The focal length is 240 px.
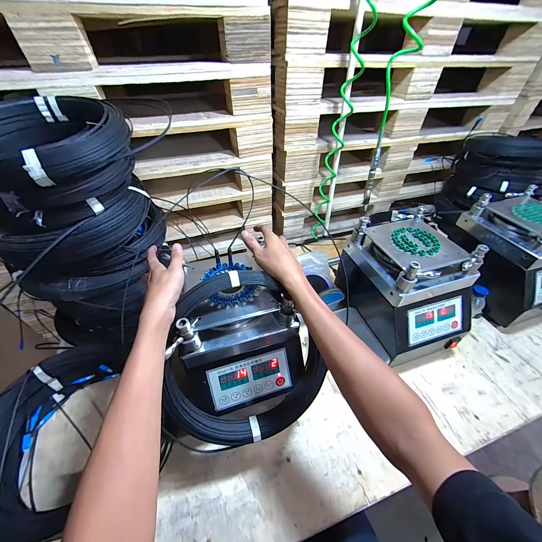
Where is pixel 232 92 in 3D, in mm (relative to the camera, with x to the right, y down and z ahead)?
(-110, -511, 685)

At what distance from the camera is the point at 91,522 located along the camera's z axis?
209 millimetres

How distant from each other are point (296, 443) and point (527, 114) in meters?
1.55

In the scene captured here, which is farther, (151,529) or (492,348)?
(492,348)

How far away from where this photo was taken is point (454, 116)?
3.577 ft

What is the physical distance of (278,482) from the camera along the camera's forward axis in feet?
1.52

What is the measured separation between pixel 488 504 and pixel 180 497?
0.48 metres

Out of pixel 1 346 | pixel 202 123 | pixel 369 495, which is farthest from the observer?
pixel 1 346

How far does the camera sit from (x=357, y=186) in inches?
39.84

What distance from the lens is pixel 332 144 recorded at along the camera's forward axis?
0.88 meters

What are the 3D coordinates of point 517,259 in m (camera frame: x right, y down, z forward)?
(0.644, -0.030, 0.627)

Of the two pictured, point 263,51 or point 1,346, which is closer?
point 263,51

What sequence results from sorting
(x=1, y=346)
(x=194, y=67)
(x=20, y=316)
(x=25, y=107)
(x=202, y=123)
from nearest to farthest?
(x=25, y=107) → (x=194, y=67) → (x=202, y=123) → (x=20, y=316) → (x=1, y=346)

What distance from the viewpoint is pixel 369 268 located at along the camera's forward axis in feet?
1.88

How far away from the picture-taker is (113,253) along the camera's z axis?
0.55 m

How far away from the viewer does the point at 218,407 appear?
0.45 m

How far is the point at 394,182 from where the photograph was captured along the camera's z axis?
105.9 cm

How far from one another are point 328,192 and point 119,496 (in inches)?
37.52

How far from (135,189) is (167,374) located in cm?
45.8

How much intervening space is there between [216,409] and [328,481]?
262 millimetres

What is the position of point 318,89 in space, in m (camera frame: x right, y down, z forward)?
(0.146, -0.556, 0.735)

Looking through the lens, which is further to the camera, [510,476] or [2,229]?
[510,476]

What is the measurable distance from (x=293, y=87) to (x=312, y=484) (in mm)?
992
